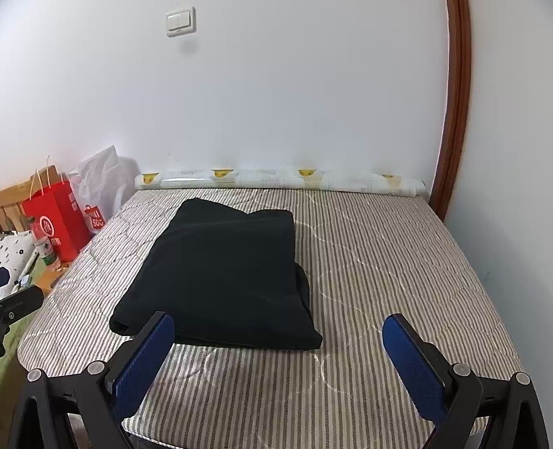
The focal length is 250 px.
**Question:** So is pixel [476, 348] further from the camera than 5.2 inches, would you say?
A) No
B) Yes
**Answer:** B

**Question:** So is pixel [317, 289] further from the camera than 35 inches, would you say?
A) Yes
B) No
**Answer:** B

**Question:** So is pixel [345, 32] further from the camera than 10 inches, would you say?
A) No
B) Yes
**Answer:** B

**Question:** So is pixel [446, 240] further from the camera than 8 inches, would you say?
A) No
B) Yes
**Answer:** B

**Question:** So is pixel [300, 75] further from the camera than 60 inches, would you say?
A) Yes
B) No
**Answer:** B

